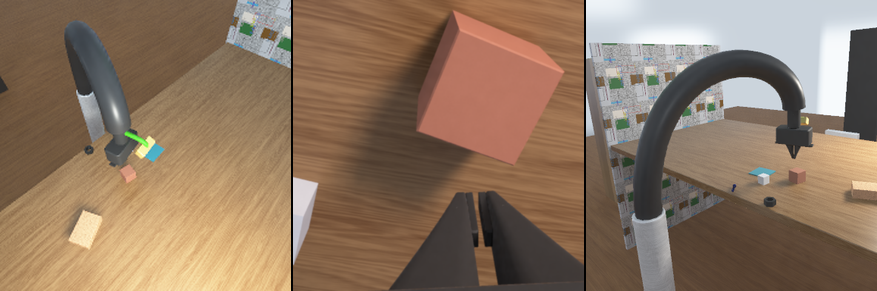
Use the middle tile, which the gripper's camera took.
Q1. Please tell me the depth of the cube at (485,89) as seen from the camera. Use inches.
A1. Approximately 6.2in.

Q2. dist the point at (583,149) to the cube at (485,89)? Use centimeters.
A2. Approximately 8.4cm.

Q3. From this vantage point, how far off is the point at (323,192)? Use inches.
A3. Approximately 8.8in.

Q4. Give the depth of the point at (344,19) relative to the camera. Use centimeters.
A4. Approximately 18.5cm.

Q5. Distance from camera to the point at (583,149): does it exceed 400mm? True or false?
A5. False.

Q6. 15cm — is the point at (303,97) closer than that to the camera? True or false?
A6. False.

